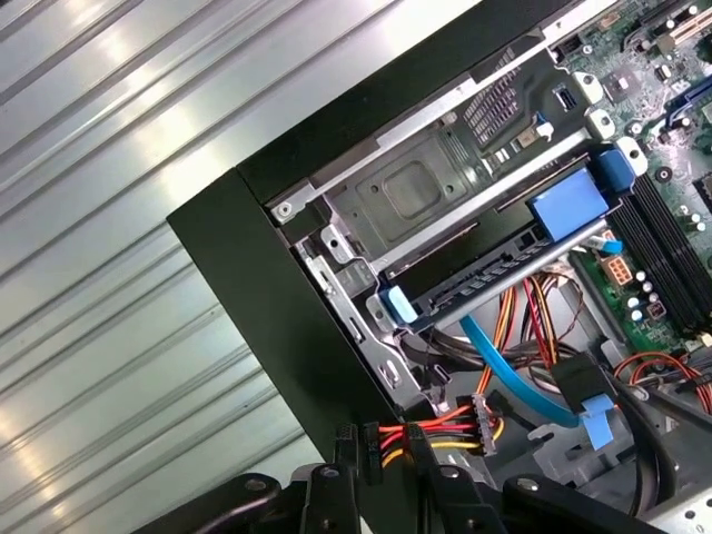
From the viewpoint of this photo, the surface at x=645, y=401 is 31 centimetres away.
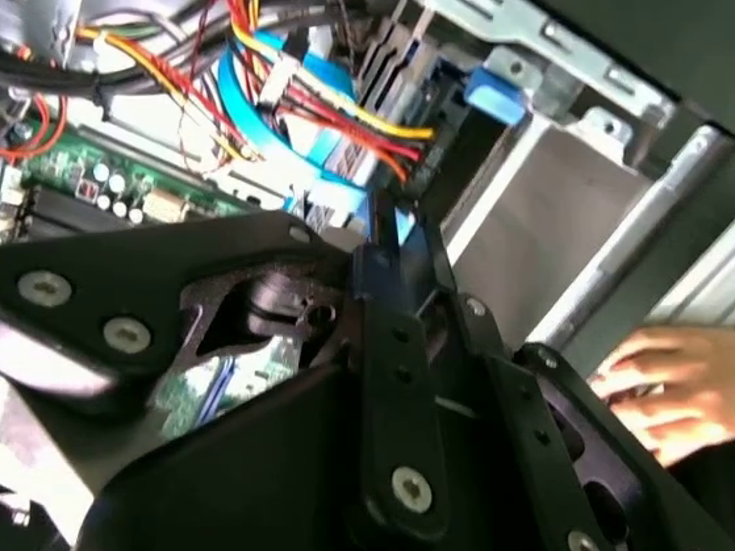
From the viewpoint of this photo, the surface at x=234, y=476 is 6 centimetres away.
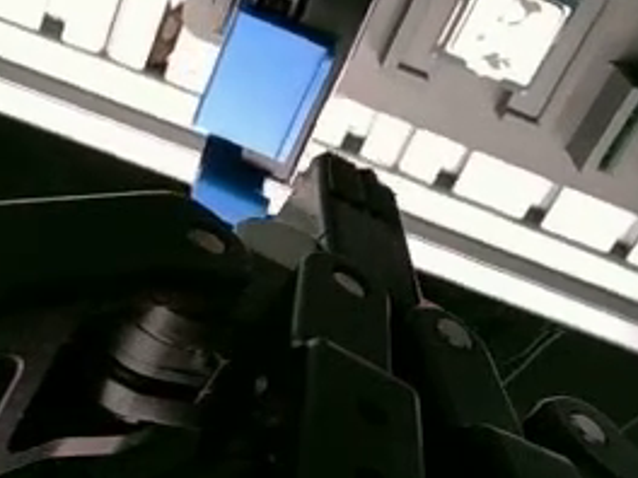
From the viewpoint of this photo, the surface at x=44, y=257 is 10 centimetres away.
